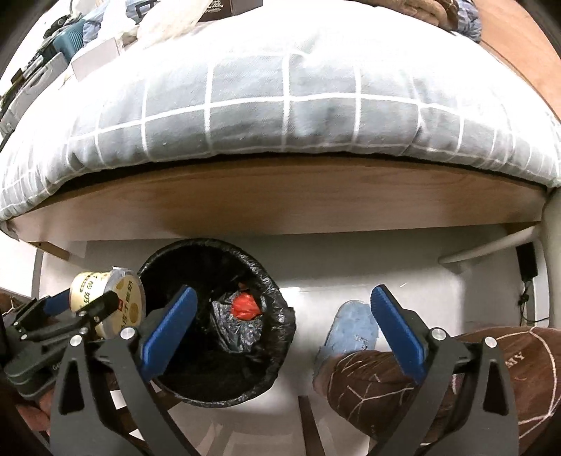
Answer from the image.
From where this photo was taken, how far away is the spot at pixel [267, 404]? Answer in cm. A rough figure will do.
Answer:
44 cm
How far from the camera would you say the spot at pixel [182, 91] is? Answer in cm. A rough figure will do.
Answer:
11 cm
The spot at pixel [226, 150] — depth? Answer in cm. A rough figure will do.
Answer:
14 cm
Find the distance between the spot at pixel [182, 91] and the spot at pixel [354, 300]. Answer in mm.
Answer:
543 mm
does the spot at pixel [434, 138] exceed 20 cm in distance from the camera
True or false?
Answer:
false
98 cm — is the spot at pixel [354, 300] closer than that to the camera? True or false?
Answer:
true
